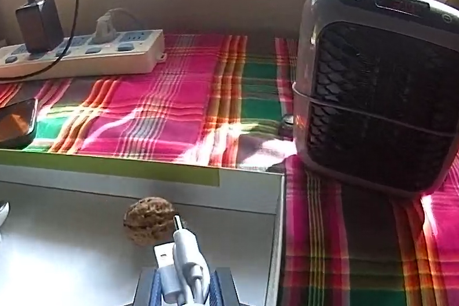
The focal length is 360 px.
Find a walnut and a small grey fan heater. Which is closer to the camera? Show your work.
Walnut: pixel (149, 217), depth ≈ 19.8 cm
Small grey fan heater: pixel (388, 62), depth ≈ 16.4 cm
Comparison: 16.4 < 19.8
Answer: small grey fan heater
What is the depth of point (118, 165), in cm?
22.5
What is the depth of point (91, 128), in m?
0.308
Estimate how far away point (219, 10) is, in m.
0.456
